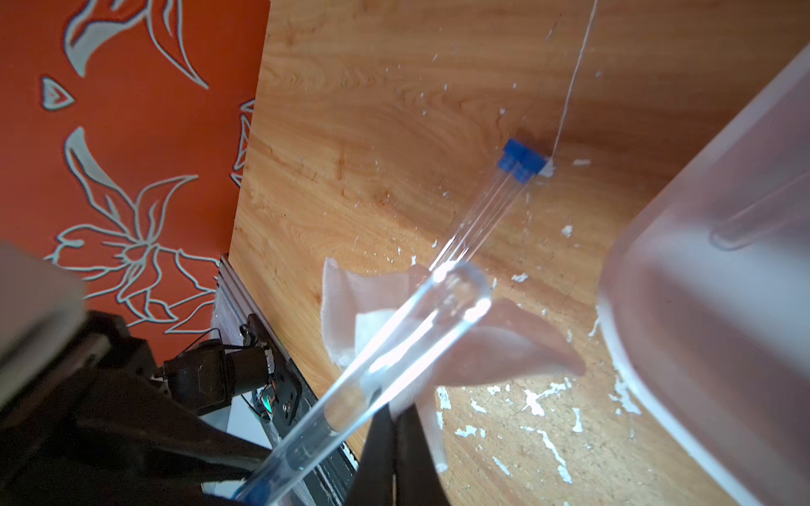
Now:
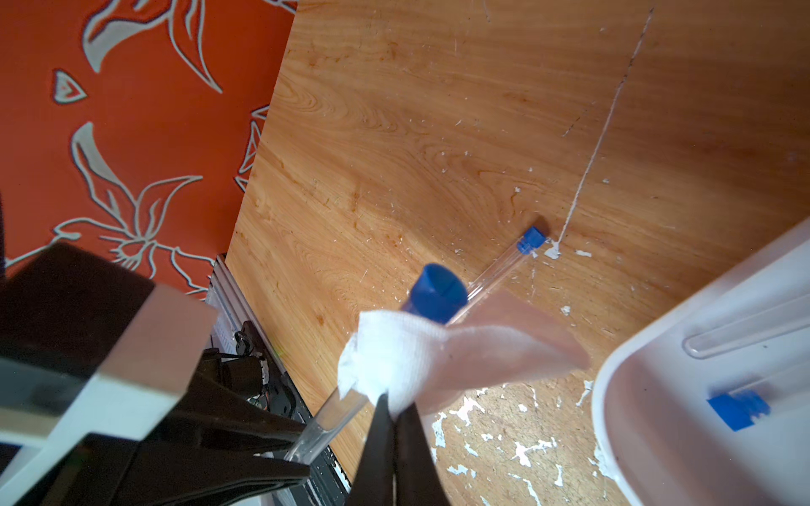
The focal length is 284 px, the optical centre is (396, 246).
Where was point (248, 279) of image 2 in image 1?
[250, 272]
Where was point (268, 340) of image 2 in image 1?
[272, 329]
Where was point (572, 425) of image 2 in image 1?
[586, 360]
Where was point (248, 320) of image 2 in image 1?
[252, 313]
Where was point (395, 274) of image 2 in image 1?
[385, 234]
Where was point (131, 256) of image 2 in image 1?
[135, 260]
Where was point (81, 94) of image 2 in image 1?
[69, 99]
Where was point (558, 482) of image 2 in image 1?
[577, 428]
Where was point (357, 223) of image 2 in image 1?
[345, 190]
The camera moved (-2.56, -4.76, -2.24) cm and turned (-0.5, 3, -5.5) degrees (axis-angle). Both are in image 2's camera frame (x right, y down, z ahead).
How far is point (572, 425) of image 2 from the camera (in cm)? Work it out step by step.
Match in image 1: (586, 360)
Lens distortion: small, but non-square pixels can throw off triangulation
Depth by eye ≈ 21.5 cm
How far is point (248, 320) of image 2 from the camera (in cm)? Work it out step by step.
Match in image 1: (252, 313)
Lens distortion: small
Corrected for the turn = (252, 313) rotated by (0.5, -3, 5.5) degrees = (227, 297)
Shift in y = 297 - 320 = -23 px
Pixels from centre = 297 - 246 = 51 px
Depth = (focal length · move down - pixels from centre · move ahead) / shift = (284 · (-4.76) - 51 · (-2.24)) / (-23) = (-1351.84 - (-114.24)) / (-23) = -1237.6 / (-23) = 53.8 cm
